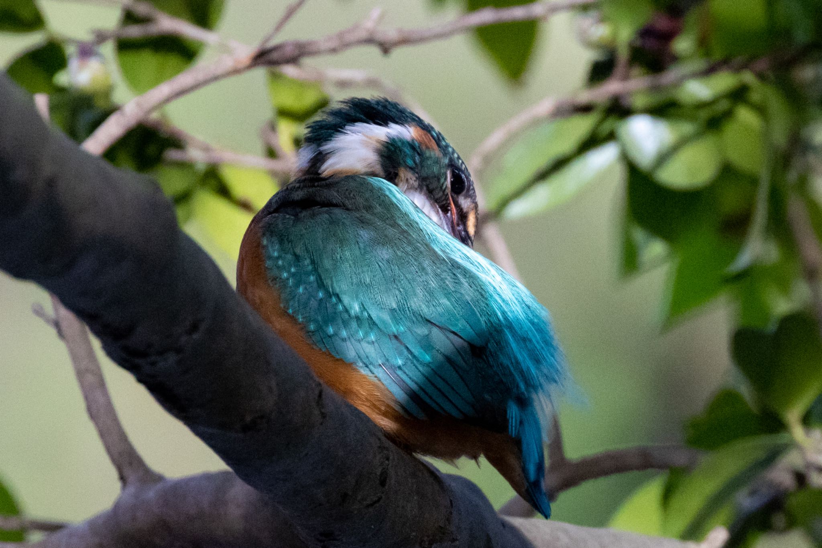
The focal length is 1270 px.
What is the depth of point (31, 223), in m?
0.205
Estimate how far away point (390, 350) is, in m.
0.311
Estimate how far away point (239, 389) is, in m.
0.229
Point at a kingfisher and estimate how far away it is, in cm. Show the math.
Position in the image: (404, 295)
Opposite edges: (306, 131), (549, 512)
Apparent span = sqrt((549 - 306)^2 + (512 - 131)^2) = 452 px
Physical span ≈ 11.5 cm
Distance from the camera = focal length * physical span / apparent span = 1270 * 11.5 / 452 = 32.3 cm
